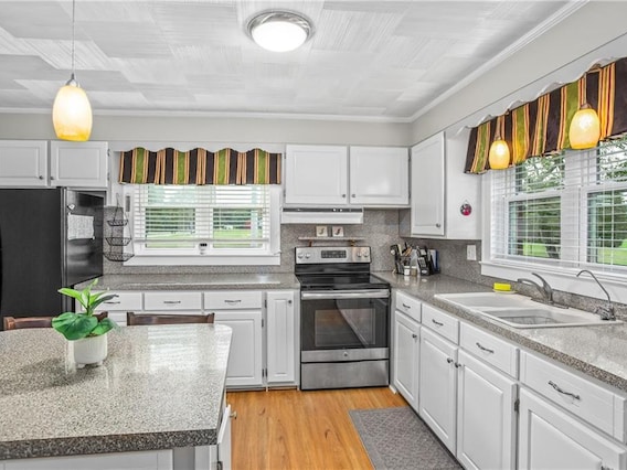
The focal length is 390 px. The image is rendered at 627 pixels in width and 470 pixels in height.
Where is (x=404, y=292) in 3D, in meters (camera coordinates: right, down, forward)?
(0.66, 0.42, 2.91)

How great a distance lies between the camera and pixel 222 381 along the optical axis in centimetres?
119

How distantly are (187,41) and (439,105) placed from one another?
2021mm

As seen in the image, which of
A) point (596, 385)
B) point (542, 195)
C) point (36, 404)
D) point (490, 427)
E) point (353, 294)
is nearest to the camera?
point (36, 404)

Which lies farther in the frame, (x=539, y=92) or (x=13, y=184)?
(x=13, y=184)

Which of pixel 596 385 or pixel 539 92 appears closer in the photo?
pixel 596 385

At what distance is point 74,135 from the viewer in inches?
62.4

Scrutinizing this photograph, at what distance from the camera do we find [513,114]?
8.08 ft

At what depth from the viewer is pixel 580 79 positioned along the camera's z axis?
1927 mm

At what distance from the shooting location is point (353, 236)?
3868mm

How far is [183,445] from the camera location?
89 centimetres

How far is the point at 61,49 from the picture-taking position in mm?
2287

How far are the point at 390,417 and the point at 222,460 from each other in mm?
1842

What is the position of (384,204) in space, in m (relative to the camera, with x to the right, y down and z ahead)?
(0.65, -0.28, 3.61)

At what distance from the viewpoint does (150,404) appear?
1.02 metres

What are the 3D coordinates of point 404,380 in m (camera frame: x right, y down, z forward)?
(0.67, 1.08, 2.95)

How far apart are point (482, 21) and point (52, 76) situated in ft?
9.07

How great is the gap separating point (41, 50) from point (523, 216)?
10.5 feet

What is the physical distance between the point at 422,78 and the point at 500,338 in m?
1.88

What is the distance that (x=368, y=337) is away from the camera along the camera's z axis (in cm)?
321

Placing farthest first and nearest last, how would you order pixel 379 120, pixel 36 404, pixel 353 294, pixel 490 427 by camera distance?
pixel 379 120, pixel 353 294, pixel 490 427, pixel 36 404

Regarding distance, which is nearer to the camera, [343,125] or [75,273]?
[75,273]

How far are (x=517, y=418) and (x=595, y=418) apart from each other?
0.42m
